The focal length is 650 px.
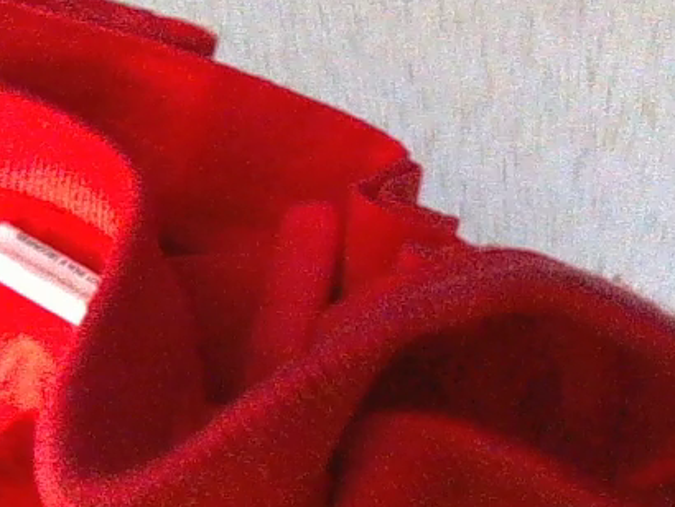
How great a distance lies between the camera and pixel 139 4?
1.277 feet

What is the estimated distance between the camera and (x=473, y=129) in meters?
0.30

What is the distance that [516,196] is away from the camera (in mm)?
279

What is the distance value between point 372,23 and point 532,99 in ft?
0.31

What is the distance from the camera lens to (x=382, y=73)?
1.055 feet

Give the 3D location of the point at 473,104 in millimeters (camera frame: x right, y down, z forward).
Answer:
(63, -69, 301)

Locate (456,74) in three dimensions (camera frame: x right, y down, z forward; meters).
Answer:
(0.057, -0.085, 0.309)

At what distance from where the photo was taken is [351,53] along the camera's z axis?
33.1cm

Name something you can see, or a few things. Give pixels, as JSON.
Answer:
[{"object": "white label", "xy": [30, 274]}]

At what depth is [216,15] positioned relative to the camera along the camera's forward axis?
1.204ft

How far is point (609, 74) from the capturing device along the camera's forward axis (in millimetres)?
287

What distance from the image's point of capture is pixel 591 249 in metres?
0.26

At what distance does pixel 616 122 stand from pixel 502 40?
0.07 m

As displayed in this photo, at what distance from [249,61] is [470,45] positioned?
11.7cm

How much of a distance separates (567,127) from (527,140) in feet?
0.06
